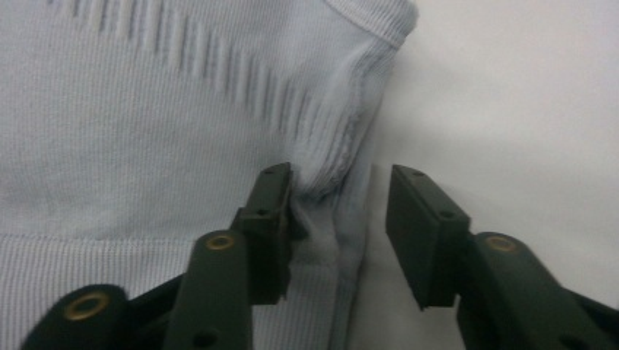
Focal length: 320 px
Prompt: Does the spot at (221, 251) appear deeper in the image than the garment at (146, 110)?
Response: no

Prompt: What is the distance between the garment at (146, 110) and the spot at (41, 185), measured point to point, in metres?
Response: 0.044 m

Prompt: The spot at (527, 131) — depth, in metres?
Response: 0.123 m

Prompt: How far into the scene is the spot at (565, 143), counting from the camera, in metres?
Response: 0.119 m

Prompt: Camera-to-spot at (41, 185) range, in metres?
Response: 0.111 m

